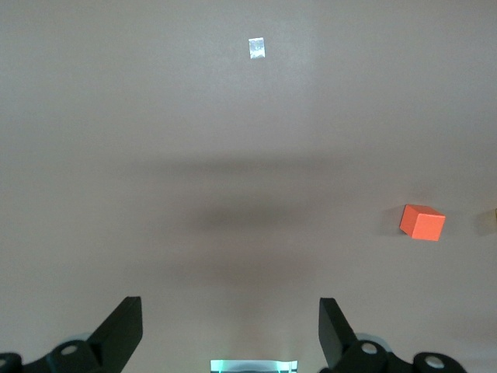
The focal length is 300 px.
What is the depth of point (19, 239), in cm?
58.6
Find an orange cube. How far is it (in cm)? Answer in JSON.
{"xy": [422, 222], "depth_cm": 52.6}
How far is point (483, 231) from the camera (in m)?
0.584
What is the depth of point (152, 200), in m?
0.564
